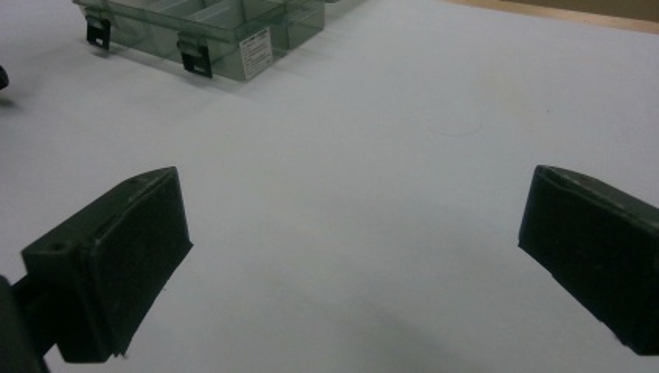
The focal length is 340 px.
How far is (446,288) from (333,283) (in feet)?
0.160

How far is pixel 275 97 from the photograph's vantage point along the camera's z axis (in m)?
0.253

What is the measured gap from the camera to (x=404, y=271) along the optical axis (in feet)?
0.495

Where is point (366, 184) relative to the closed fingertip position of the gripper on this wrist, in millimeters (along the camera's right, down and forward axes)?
(12, -8, 76)

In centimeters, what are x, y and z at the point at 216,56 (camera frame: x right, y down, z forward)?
(-8.5, -9.8, 25.5)

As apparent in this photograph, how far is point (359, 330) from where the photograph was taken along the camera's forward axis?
0.134 m

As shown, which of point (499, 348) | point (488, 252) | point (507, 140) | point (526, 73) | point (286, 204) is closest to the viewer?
point (499, 348)

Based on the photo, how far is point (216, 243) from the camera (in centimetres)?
16.4

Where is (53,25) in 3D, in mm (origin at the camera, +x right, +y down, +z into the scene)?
(-295, -172, 360)

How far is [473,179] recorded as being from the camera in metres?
0.188

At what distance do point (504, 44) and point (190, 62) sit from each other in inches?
10.73

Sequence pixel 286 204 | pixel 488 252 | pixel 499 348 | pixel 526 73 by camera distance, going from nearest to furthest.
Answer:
pixel 499 348, pixel 488 252, pixel 286 204, pixel 526 73

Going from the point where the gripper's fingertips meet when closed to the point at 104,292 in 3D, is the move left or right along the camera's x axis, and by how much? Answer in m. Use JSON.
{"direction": "left", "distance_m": 0.047}

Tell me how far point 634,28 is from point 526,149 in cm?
29.4

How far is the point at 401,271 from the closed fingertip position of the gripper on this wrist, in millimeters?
55

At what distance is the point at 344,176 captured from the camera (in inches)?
7.61

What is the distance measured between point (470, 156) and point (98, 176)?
220 mm

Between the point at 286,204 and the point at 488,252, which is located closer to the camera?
the point at 488,252

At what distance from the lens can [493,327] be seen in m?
0.133

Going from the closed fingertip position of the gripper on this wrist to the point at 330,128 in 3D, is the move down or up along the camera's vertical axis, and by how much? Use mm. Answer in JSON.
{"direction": "up", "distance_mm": 45}

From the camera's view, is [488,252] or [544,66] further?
[544,66]

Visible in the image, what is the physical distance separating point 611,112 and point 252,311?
0.853 feet

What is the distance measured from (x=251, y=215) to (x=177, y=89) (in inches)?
5.81

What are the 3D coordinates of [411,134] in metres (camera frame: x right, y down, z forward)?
(0.053, -0.033, 0.218)

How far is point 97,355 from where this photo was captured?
0.195 feet

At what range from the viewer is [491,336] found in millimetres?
130

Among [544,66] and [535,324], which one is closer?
[535,324]
